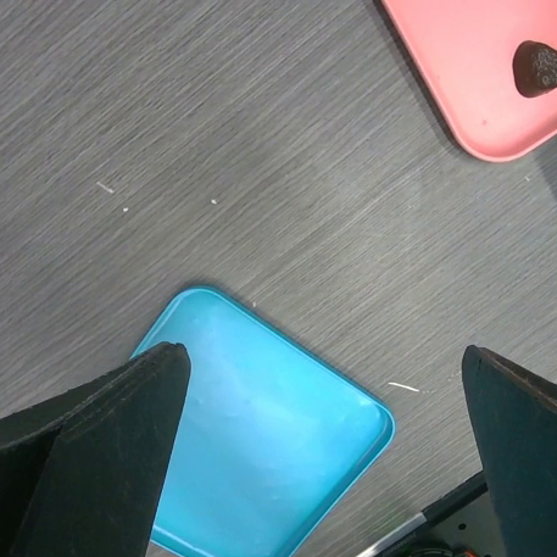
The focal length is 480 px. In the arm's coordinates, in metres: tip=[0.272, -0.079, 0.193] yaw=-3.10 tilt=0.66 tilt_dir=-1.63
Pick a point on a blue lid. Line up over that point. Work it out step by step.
Blue lid: pixel (278, 433)
Going straight down, the gripper lands at: (306, 265)
Error right in the picture ≈ -0.022 m
Error up in the picture ≈ -0.124 m
Picture right, in the arm's axes = (cos(yaw), sin(yaw)) = (cos(-3.10), sin(-3.10)) = (-0.999, -0.042)
Picture up, in the arm's axes = (-sin(yaw), cos(yaw)) = (0.042, -0.999)
Move = error right · picture right + error up · picture up = -0.022 · (-0.999, -0.042) + (-0.124) · (0.042, -0.999) = (0.017, 0.125) m
New position = tip + move = (0.272, -0.079) + (0.017, 0.125) = (0.289, 0.046) m
Distance to move = √(0.017² + 0.125²) = 0.126 m
Lined up before moving (within 0.02 m)? 0.126 ≥ 0.02, so no
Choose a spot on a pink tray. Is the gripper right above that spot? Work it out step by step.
Pink tray: pixel (462, 42)
Going straight down, the gripper lands at: (306, 265)
Error right in the picture ≈ 0.097 m
Error up in the picture ≈ 0.140 m
Picture right, in the arm's axes = (cos(yaw), sin(yaw)) = (cos(-3.10), sin(-3.10)) = (-0.999, -0.042)
Picture up, in the arm's axes = (-sin(yaw), cos(yaw)) = (0.042, -0.999)
Move = error right · picture right + error up · picture up = 0.097 · (-0.999, -0.042) + 0.140 · (0.042, -0.999) = (-0.091, -0.144) m
New position = tip + move = (0.272, -0.079) + (-0.091, -0.144) = (0.181, -0.223) m
Distance to move = √((-0.091)² + (-0.144)²) = 0.170 m
Lined up (within 0.02 m)? 0.170 ≥ 0.02, so no
